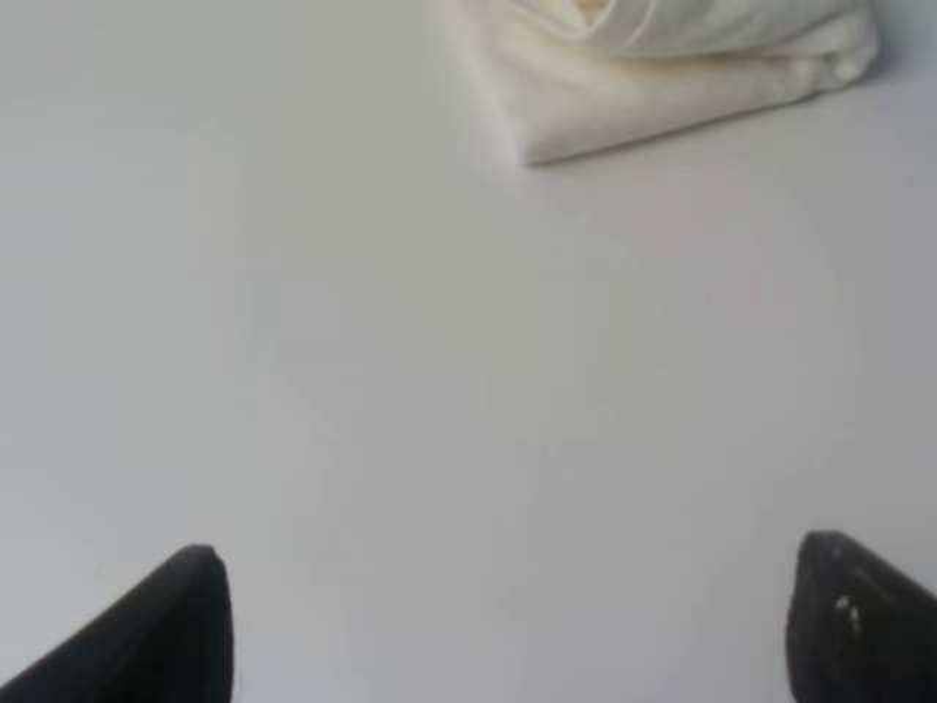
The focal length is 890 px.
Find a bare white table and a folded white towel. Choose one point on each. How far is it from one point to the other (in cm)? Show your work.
Bare white table: pixel (439, 381), depth ≈ 43.1 cm
Folded white towel: pixel (688, 73), depth ≈ 46.9 cm
Gap in the image plane ≈ 20.5 cm
Depth gap = 46.9 - 43.1 = 3.8 cm
Straight-line distance = √(gap in the image plane² + depth gap²) = √(20.5² + 3.8²) = 20.8 cm
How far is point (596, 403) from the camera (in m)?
0.422
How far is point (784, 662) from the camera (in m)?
0.366
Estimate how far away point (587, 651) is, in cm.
37.3
